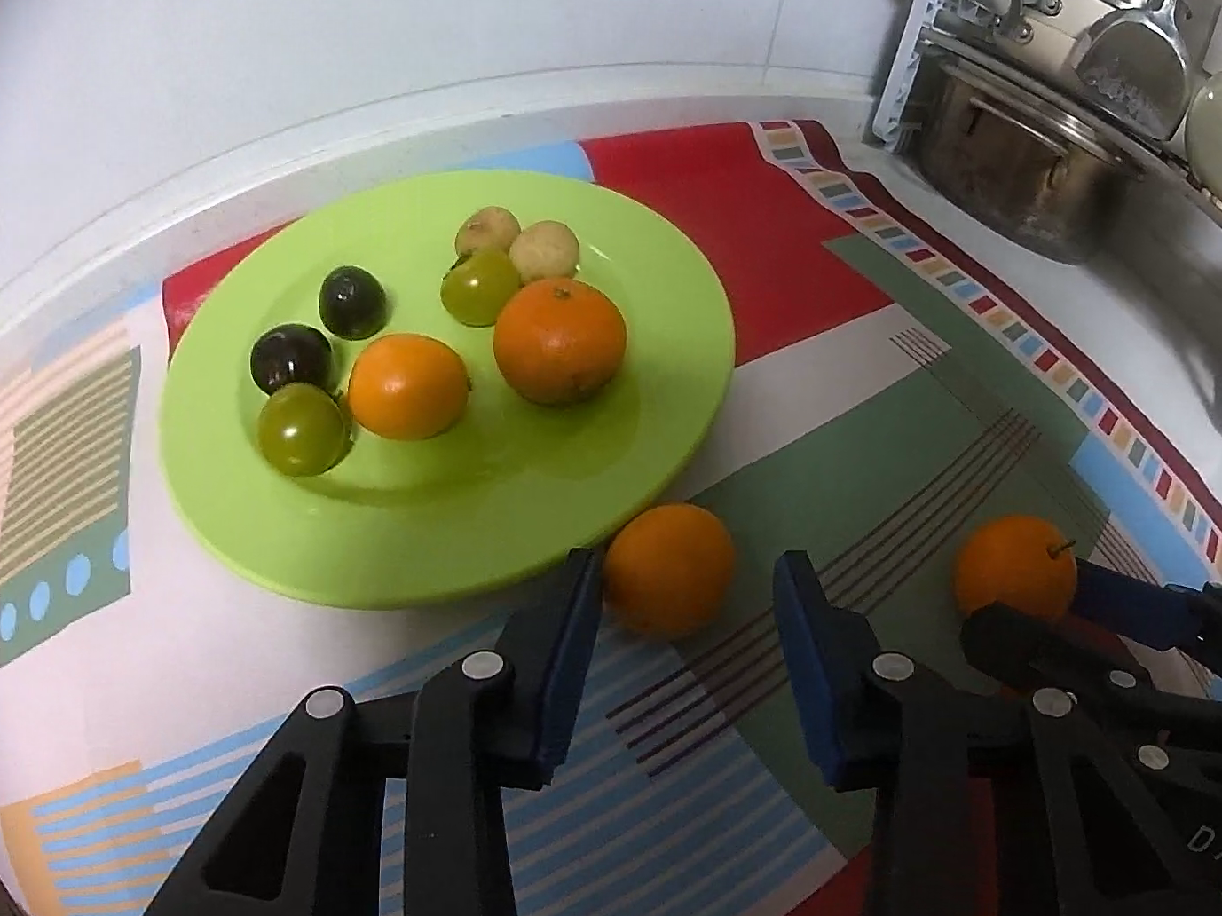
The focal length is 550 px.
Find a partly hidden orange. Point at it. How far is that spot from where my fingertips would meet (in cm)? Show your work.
Where the fingertips would meet: at (685, 567), depth ≈ 13.1 cm
Partly hidden orange: at (671, 562), depth ≈ 12.2 cm
Forward = object depth - fingertip depth = 12.2 - 13.1 = -0.9 cm
Right of the fingertips ≈ -0.3 cm
Down from the fingertips ≈ -0.3 cm
Distance = √(forward² + right² + down²) = √((-0.9)² + (-0.3)² + (-0.3)²) = 1.0 cm
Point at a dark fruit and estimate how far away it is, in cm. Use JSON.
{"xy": [350, 297], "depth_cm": 16.4}
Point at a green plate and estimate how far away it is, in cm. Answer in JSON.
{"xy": [488, 502], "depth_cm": 13.7}
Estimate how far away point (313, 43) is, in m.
0.162
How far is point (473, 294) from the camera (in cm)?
17.6
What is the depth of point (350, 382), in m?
0.137
